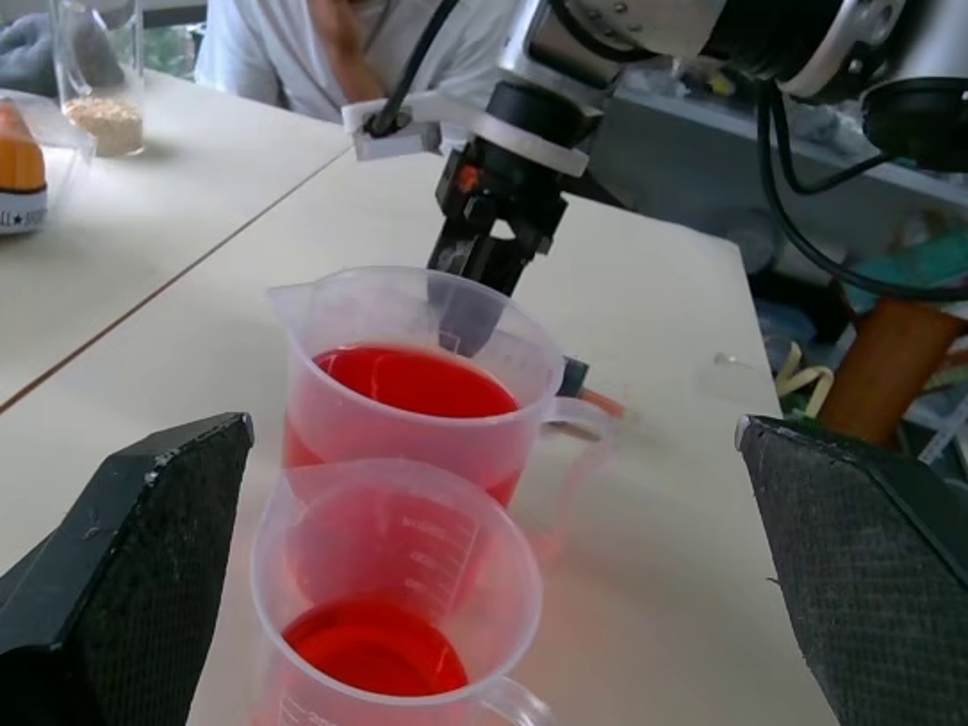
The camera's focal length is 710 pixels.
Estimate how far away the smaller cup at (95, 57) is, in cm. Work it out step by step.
Real size ~ 6.0 cm
Edge pixels: (56, 61), (141, 53)
Apparent size = sqrt((141 - 56)**2 + (61 - 53)**2) = 85 px
Distance from the camera = focal length * real size / apparent size = 710 * 6.0 / 85 = 50.1 cm
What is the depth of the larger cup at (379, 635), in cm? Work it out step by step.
Real size ~ 6.2 cm
Edge pixels: (263, 637), (534, 634)
Apparent size = sqrt((534 - 263)**2 + (637 - 634)**2) = 271 px
Distance from the camera = focal length * real size / apparent size = 710 * 6.2 / 271 = 16.2 cm
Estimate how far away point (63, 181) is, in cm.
43.2
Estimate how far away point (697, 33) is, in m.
0.267
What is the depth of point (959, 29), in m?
0.238
